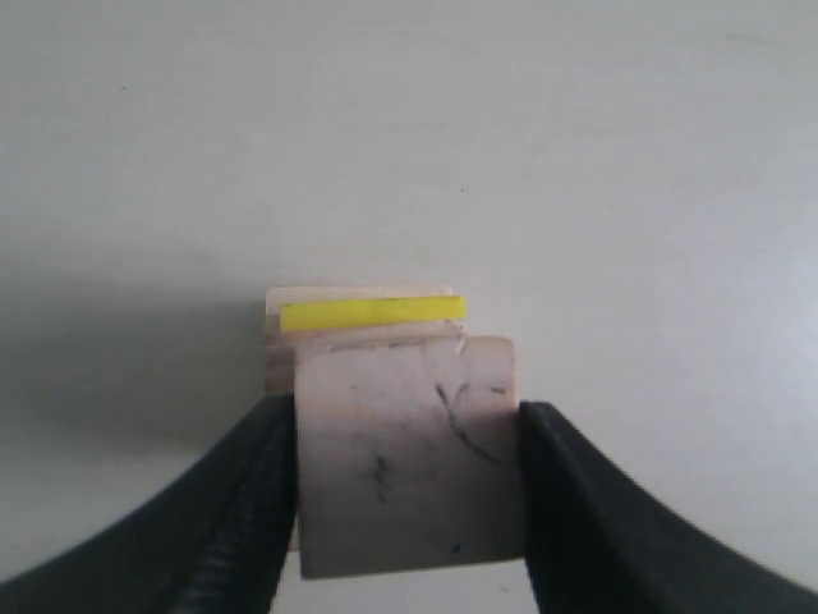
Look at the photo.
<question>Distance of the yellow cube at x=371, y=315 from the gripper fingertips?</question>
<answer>approximately 3.2 inches</answer>
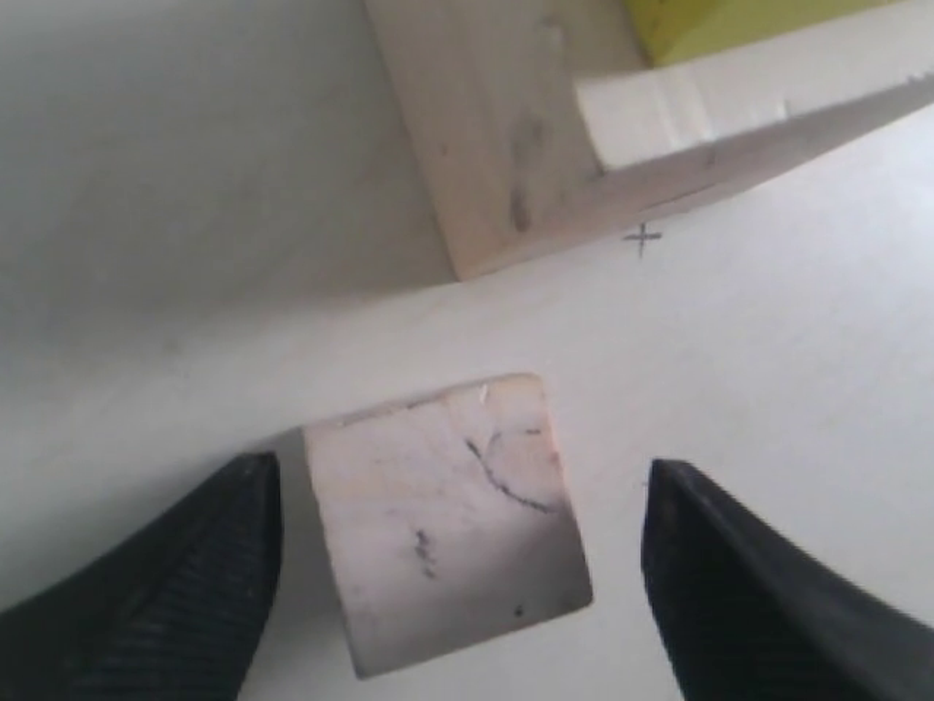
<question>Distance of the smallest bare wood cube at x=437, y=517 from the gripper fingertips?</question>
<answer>approximately 0.3 inches</answer>
